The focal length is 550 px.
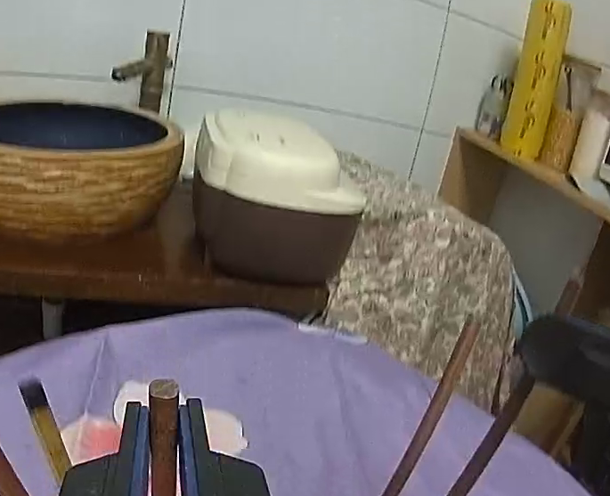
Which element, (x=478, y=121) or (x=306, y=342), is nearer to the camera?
(x=306, y=342)

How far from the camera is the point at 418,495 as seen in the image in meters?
0.45

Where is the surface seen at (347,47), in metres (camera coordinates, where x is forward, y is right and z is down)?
(1.129, 0.108, -0.428)

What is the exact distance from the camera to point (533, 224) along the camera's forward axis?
1.29 m

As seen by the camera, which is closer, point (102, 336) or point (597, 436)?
point (102, 336)

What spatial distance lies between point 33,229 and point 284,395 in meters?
0.40

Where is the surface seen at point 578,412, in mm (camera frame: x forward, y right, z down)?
(883, 518, 281)

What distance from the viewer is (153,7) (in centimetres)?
96.0

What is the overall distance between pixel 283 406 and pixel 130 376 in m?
0.15

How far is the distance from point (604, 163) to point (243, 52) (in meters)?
0.77

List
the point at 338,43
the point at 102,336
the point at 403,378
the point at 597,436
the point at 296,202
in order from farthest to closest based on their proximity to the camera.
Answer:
the point at 338,43
the point at 597,436
the point at 296,202
the point at 403,378
the point at 102,336

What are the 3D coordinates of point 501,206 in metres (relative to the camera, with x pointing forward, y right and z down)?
(1.397, 0.532, -0.113)

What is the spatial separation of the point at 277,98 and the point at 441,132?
428mm

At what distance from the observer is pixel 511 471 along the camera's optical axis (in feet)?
1.65

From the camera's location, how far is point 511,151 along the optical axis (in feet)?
3.74

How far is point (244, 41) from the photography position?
1.05m

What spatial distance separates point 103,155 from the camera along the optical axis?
64.8 cm

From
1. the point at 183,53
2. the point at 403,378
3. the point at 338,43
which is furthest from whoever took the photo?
the point at 338,43

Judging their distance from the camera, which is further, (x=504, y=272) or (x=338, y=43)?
(x=338, y=43)

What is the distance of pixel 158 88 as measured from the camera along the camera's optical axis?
3.124 feet

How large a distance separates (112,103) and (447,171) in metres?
0.81

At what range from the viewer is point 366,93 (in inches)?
46.84

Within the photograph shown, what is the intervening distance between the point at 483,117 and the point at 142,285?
0.96 meters
